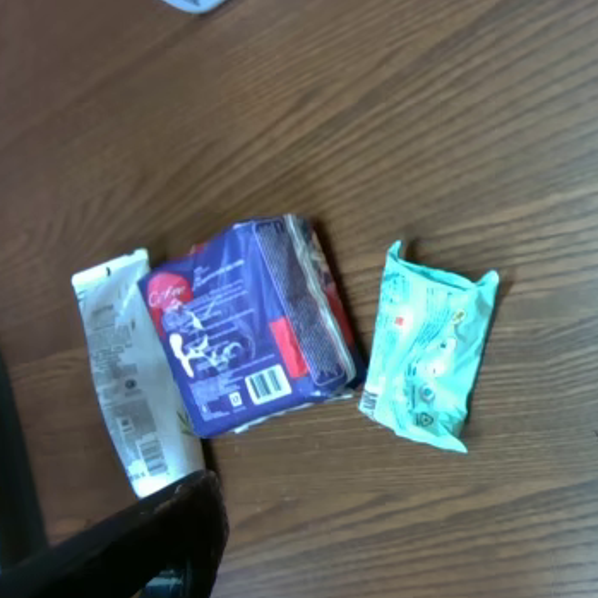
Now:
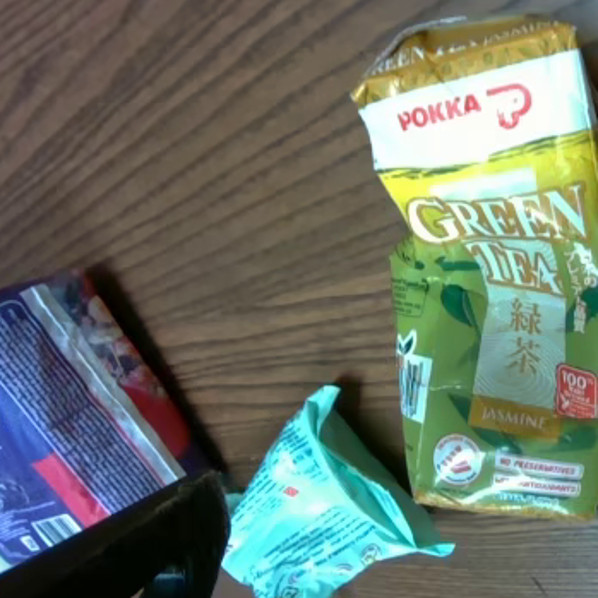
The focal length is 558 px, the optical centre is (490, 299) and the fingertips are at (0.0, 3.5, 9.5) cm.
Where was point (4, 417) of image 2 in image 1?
[262, 287]
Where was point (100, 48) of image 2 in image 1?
[357, 81]
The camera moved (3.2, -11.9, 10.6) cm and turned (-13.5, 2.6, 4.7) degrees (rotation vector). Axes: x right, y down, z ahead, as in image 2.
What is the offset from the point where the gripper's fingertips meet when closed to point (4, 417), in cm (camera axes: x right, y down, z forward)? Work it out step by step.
In image 1: (262, 287)
Lens distortion: small
Corrected for the turn = (262, 287) rotated by (13.5, -2.6, -4.7) degrees = (219, 172)
Parallax in y = 172 - 417 = -245 px
Pixels from centre = 172 - 299 = -127 px
Depth = (focal length × move down - pixels from centre × move ahead) / parallax = (558 × (-11.9) - (-127) × 10.6) / (-245) = (-6640.2 - (-1346.2)) / (-245) = -5294 / (-245) = 21.6 cm
Right of the camera ≈ -19.1 cm
Down from the camera ≈ 4.6 cm
From the fingertips = (right, down, depth) - fingertips = (-19.1, 4.6, 21.6) - (0.0, 3.5, 9.5) = (-19.1, 1.1, 12.1) cm
Between the fingers? no
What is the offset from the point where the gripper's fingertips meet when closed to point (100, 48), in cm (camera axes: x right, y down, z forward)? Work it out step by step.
In image 1: (357, 81)
Lens distortion: small
Corrected for the turn = (357, 81) rotated by (13.5, -2.6, -4.7) degrees = (284, -78)
Parallax in x = 284 - 100 = 184 px
Pixels from centre = 284 - 490 = -206 px
Depth = (focal length × move right - pixels from centre × move ahead) / parallax = (558 × 3.2 - (-206) × 10.6) / 184 = (1785.6 - (-2183.6)) / 184 = 3969.2 / 184 = 21.6 cm
Right of the camera ≈ -15.3 cm
Down from the camera ≈ -9.8 cm
From the fingertips = (right, down, depth) - fingertips = (-15.3, -9.8, 21.6) - (0.0, 3.5, 9.5) = (-15.3, -13.3, 12.1) cm
Between the fingers? no
